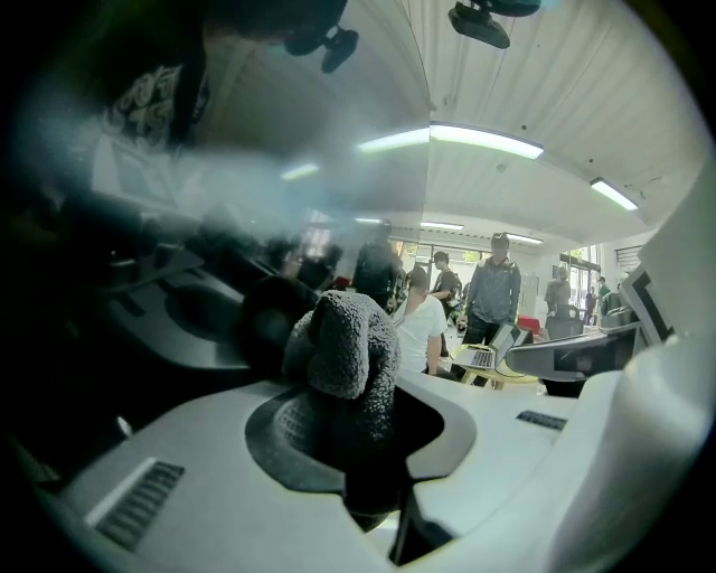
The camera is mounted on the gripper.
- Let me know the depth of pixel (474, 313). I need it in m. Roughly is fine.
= 1.6
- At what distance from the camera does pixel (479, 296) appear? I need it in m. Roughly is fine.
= 1.5
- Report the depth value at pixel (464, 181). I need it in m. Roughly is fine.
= 2.5
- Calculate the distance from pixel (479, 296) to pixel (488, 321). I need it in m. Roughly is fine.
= 0.3
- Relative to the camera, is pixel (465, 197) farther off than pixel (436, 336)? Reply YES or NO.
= YES
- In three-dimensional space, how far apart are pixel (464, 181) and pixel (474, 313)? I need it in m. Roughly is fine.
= 2.5
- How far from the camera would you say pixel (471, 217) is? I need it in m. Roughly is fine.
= 3.4
